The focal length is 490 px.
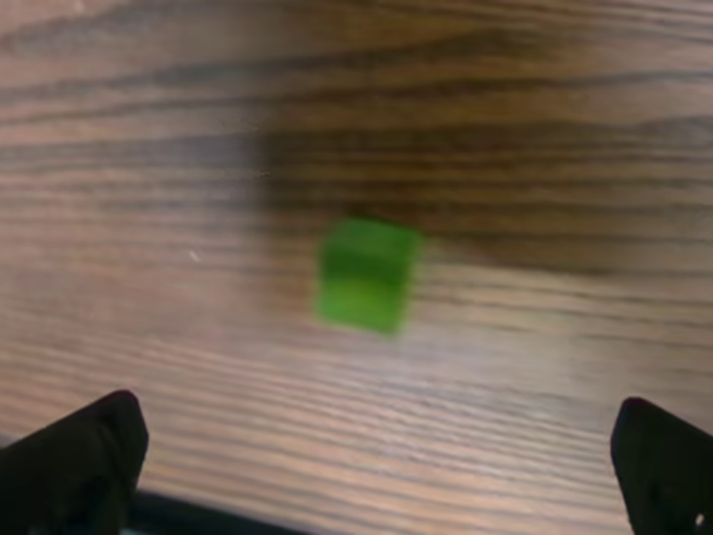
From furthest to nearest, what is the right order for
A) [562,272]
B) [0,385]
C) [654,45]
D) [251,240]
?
[0,385] > [251,240] > [562,272] > [654,45]

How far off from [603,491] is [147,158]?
0.661 feet

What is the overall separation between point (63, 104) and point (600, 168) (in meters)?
0.175

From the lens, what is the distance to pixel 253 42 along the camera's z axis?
0.147 meters

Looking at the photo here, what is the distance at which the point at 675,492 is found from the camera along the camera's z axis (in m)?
0.077

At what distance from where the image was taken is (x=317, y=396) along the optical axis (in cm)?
18.7

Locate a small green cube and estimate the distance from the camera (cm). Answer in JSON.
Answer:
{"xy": [367, 275], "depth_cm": 14.0}

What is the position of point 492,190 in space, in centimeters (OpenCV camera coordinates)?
(4.1, -2.3, 14.6)

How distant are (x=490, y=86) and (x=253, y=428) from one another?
15.6 centimetres

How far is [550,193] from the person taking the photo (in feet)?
0.467

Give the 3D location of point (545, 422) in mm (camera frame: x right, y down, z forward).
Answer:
(67, 55, 169)

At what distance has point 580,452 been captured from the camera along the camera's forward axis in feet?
0.558

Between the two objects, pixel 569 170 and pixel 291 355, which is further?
pixel 291 355

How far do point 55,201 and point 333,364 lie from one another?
4.68 inches

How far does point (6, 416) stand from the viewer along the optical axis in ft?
0.758

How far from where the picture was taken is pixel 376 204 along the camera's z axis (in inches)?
6.13

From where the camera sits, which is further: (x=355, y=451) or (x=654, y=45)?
(x=355, y=451)

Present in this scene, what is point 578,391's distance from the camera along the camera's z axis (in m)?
0.162
